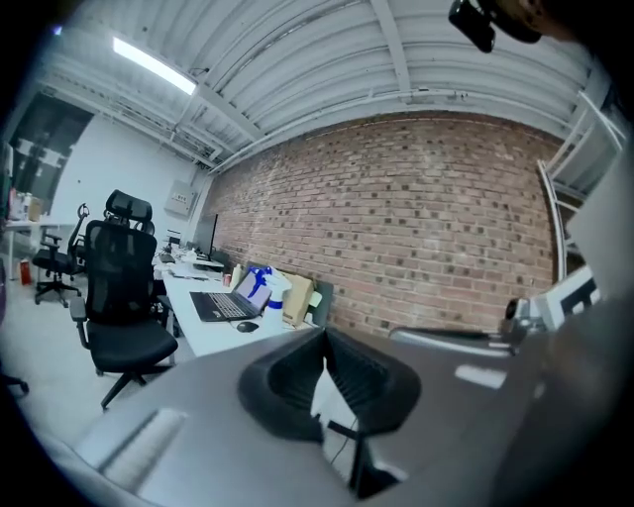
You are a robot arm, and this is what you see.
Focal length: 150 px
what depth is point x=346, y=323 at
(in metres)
0.818 metres.
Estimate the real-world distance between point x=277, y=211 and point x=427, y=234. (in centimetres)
116.6 centimetres.
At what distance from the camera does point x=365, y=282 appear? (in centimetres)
82.3 centimetres.
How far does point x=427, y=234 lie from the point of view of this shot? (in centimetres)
71.1 centimetres.
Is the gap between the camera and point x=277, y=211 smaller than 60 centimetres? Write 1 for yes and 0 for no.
0
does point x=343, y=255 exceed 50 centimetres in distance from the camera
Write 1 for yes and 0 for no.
1
